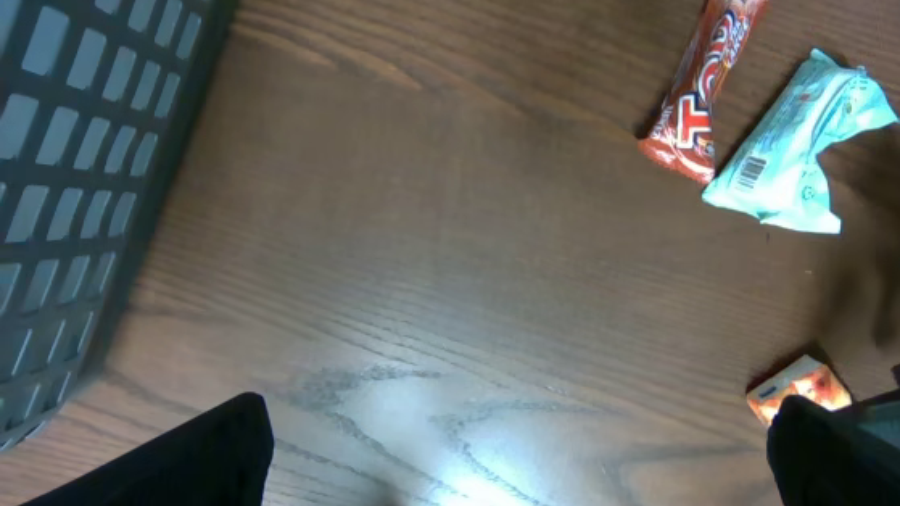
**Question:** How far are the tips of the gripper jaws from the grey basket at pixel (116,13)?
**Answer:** 27.0 cm

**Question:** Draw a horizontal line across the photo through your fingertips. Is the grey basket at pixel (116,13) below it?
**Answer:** no

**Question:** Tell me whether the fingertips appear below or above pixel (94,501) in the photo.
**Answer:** above

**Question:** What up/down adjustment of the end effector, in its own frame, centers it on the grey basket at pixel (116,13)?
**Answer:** 6.1 cm up

